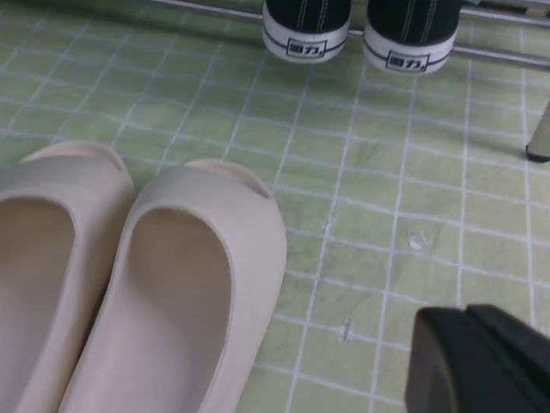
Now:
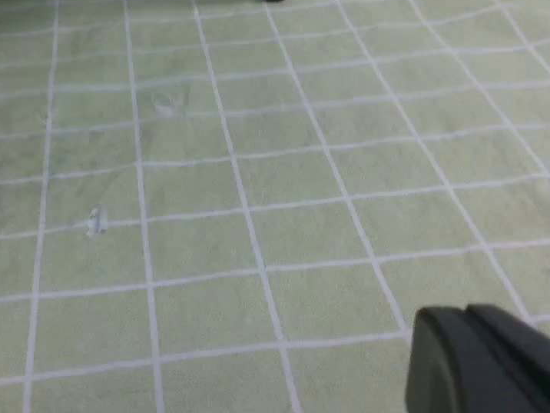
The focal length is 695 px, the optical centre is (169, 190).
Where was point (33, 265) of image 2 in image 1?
[298, 348]
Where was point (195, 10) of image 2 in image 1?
[465, 149]
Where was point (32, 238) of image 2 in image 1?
[300, 326]
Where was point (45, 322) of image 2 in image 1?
[299, 395]
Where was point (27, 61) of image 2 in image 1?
[321, 164]
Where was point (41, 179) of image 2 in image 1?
[314, 278]
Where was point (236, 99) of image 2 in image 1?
[475, 256]
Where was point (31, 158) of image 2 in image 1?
[310, 258]
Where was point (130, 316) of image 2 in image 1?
out of view
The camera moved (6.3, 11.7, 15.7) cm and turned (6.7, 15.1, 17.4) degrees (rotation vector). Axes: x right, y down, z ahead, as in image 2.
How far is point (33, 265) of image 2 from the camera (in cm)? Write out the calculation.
Same point in image 1: (298, 348)
Lens distortion: small
With the camera's turn undone = (298, 348) rotated by (-6.7, -15.1, -17.4) degrees = (171, 412)
Parallax in y = 412 - 265 = 147 px
Pixels from centre = 412 - 190 = 222 px
Depth = (focal length * move down - pixels from centre * move ahead) / parallax = (695 * 11.7 - 222 * 15.7) / 147 = (8131.5 - 3485.4) / 147 = 4646.1 / 147 = 31.6 cm
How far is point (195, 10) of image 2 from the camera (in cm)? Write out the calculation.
Same point in image 1: (465, 149)
Lens distortion: small
With the camera's turn undone = (465, 149) rotated by (-6.7, -15.1, -17.4) degrees = (256, 176)
Parallax in y = 176 - 10 = 166 px
Pixels from centre = 176 - 190 = -14 px
Depth = (focal length * move down - pixels from centre * move ahead) / parallax = (695 * 11.7 - (-14) * 15.7) / 166 = (8131.5 - (-219.8)) / 166 = 8351.3 / 166 = 50.3 cm
